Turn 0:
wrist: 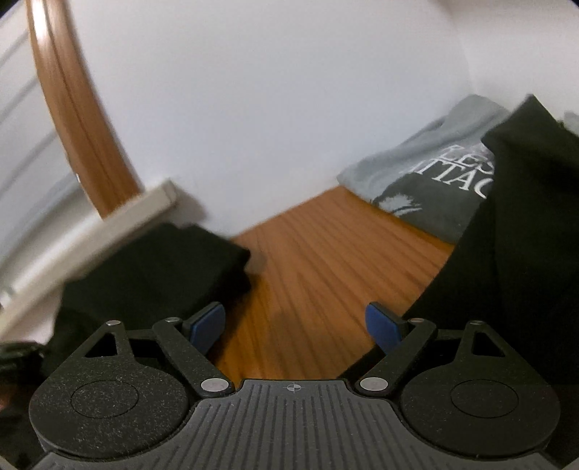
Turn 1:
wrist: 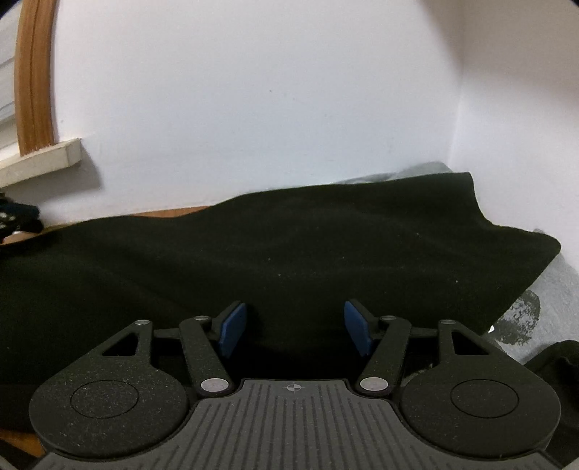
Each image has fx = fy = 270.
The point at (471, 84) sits 11 inches from the camera.
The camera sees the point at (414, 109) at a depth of 12 inches.
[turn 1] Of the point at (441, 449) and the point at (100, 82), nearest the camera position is the point at (441, 449).
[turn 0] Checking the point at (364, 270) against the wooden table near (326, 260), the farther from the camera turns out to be the wooden table near (326, 260).
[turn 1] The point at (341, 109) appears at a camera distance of 11 inches.
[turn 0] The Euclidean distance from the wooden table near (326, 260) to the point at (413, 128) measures 13 inches.
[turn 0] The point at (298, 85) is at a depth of 13 inches.
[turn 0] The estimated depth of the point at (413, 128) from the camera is 16 inches.
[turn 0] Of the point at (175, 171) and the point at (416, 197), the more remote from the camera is the point at (175, 171).
